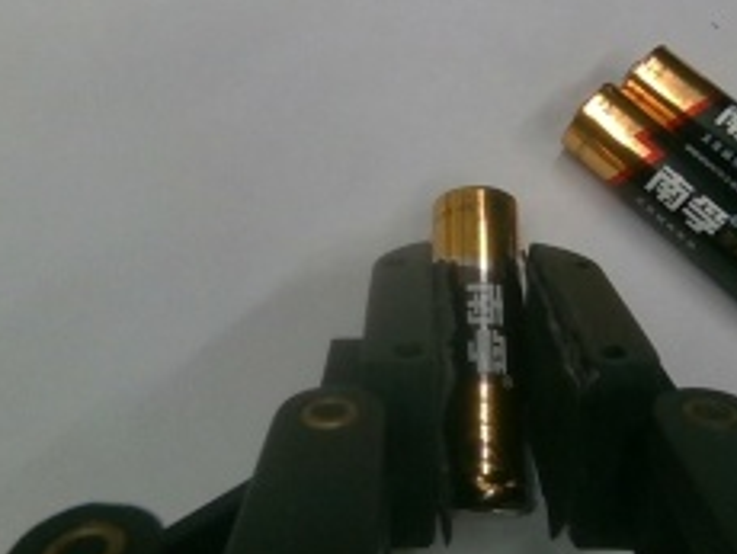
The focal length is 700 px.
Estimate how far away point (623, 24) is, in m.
0.146
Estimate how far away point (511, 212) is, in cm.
10.0
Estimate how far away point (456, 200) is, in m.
0.099
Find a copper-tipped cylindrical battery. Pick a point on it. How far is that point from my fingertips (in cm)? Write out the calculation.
Where the fingertips would meet: pixel (476, 302), depth ~ 11.2 cm
Copper-tipped cylindrical battery: pixel (475, 209), depth ~ 9.7 cm
Forward = object depth - fingertip depth = 9.7 - 11.2 = -1.5 cm
Right of the fingertips ~ -0.2 cm
Down from the fingertips ~ -1.4 cm
Straight-line distance = sqrt(forward**2 + right**2 + down**2) = sqrt((-1.5)**2 + (-0.2)**2 + (-1.4)**2) = 2.1 cm
